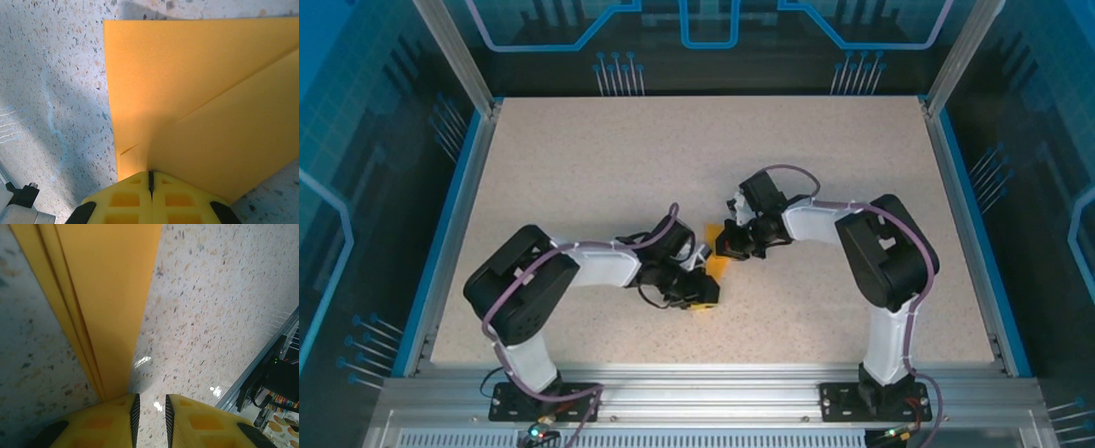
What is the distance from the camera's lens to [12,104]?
22.8 cm

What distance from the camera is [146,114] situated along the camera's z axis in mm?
82

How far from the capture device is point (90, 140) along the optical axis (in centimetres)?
12.5

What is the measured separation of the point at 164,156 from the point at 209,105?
3.3 centimetres

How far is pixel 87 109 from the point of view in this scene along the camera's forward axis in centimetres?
11.6

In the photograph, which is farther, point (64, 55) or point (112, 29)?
point (64, 55)

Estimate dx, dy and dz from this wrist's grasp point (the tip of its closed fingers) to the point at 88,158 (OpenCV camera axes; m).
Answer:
(-0.047, -0.001, 0.043)

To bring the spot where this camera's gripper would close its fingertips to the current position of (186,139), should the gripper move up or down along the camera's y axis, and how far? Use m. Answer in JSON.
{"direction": "up", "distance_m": 0.025}

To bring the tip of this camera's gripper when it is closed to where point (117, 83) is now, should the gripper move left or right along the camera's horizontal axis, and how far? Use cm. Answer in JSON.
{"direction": "left", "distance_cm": 1.7}

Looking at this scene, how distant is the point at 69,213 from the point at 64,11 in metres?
0.20

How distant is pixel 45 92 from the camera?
15.1 centimetres

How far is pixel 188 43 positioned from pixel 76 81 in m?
0.08

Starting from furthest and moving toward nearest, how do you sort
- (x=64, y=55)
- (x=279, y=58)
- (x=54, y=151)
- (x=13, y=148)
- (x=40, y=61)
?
1. (x=13, y=148)
2. (x=54, y=151)
3. (x=40, y=61)
4. (x=64, y=55)
5. (x=279, y=58)

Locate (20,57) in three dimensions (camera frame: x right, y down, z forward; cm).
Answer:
(-11.7, -5.2, 16.4)

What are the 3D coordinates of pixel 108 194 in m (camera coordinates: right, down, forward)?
(-0.016, 0.030, 0.068)

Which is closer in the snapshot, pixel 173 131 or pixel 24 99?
pixel 173 131

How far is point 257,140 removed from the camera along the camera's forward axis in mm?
56

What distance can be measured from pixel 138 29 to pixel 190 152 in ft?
0.17

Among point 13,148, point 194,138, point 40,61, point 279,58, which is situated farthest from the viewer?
point 13,148

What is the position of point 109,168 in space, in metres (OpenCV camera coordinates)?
(-0.027, 0.036, 0.121)

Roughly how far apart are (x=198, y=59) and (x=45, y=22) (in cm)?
11.2

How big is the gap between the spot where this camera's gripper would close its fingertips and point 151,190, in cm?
2.2

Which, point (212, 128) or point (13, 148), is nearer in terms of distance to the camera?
point (212, 128)

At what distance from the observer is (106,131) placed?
110 millimetres

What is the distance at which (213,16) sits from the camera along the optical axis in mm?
55

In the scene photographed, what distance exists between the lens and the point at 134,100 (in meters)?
0.08

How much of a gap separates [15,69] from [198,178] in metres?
0.20
